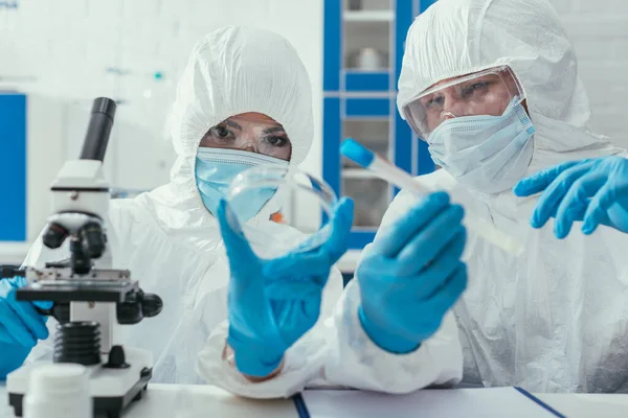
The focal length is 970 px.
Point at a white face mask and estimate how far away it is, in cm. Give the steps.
Pixel: (485, 148)
Opposite edges: (432, 157), (531, 141)
Size in the image = sqrt((531 - 432)^2 + (157 - 141)^2) = 100 px
Actual size ≈ 12.7 cm
Depth = focal length * actual size / size in the image = 970 * 12.7 / 100 = 123.2 cm
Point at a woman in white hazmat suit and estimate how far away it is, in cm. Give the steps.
Pixel: (197, 244)
Opposite edges: (194, 49), (272, 394)
Size in the image = sqrt((272 - 194)^2 + (394 - 49)^2) = 354 px
Actual size ≈ 45.3 cm
Depth = focal length * actual size / size in the image = 970 * 45.3 / 354 = 124.1 cm
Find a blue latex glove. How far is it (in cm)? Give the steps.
Pixel: (276, 293)
Opposite edges: (237, 366), (343, 199)
Size in the image = sqrt((343 - 237)^2 + (366 - 199)^2) = 198 px
Actual size ≈ 18.2 cm
Depth = focal length * actual size / size in the image = 970 * 18.2 / 198 = 89.2 cm
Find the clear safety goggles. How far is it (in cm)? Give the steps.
Pixel: (463, 98)
Opposite edges: (405, 117), (517, 82)
Size in the image = sqrt((517 - 405)^2 + (117 - 82)^2) = 117 px
Actual size ≈ 15.2 cm
Depth = focal length * actual size / size in the image = 970 * 15.2 / 117 = 126.0 cm
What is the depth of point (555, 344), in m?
1.179
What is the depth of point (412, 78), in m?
1.298
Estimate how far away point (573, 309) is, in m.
1.182
